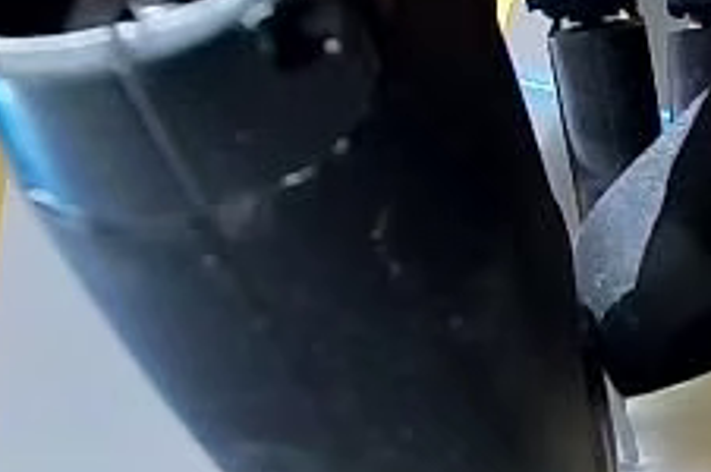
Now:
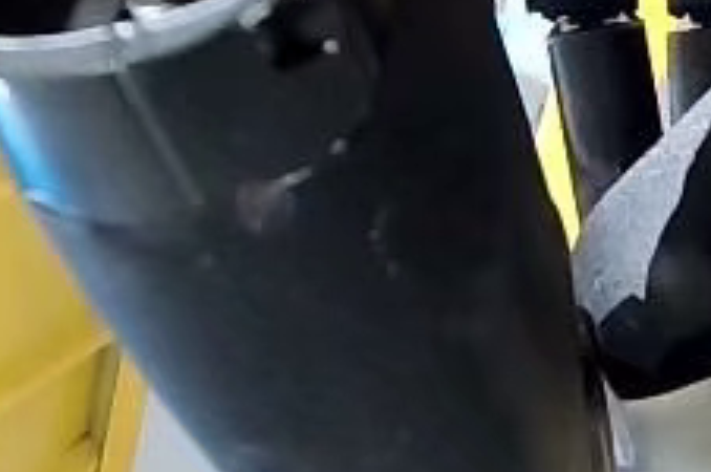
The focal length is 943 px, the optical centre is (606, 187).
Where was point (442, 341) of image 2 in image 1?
on the gripper
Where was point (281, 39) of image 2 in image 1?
on the gripper
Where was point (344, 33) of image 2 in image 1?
on the gripper
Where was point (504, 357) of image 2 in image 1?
on the gripper
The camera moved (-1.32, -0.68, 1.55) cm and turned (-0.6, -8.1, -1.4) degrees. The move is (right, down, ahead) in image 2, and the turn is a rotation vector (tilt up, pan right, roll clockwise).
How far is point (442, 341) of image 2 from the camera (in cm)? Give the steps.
Same point in image 1: it moves with the camera, so can't triangulate
Depth ~ 8.4 cm
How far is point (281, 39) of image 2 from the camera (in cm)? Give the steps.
Same point in image 1: it moves with the camera, so can't triangulate
Depth ~ 6.4 cm
